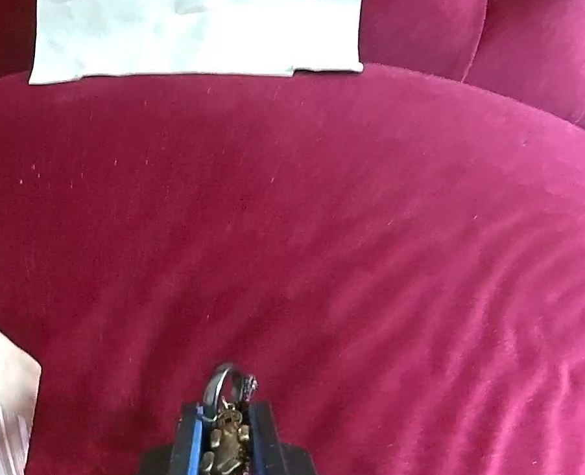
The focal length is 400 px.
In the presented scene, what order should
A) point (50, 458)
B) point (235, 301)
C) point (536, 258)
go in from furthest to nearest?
point (536, 258) > point (235, 301) > point (50, 458)

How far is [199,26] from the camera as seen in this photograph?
0.326 meters

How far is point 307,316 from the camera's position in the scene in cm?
19.9

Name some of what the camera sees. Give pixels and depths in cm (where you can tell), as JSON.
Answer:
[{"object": "brass keychain", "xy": [227, 443], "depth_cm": 9.8}, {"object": "metal ring", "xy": [227, 380]}, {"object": "red velvet sofa seat", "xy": [364, 251], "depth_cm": 22.7}]

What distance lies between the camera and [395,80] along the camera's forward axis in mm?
355

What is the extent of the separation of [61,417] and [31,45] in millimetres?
388

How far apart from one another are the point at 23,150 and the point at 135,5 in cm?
17.3

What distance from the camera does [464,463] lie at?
16.2 centimetres

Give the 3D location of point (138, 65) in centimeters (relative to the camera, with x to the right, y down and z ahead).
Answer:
(-13.2, -16.3, 32.3)

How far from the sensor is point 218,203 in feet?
0.774

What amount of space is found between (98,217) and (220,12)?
0.231 meters

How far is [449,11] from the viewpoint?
340 millimetres

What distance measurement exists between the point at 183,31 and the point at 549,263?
1.163 feet

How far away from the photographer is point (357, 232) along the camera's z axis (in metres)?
0.235

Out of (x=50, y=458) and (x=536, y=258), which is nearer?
(x=50, y=458)

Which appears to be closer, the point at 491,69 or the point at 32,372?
the point at 32,372

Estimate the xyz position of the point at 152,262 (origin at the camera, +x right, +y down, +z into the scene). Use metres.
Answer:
(-0.075, 0.012, 0.207)

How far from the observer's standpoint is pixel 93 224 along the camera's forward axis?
218 mm
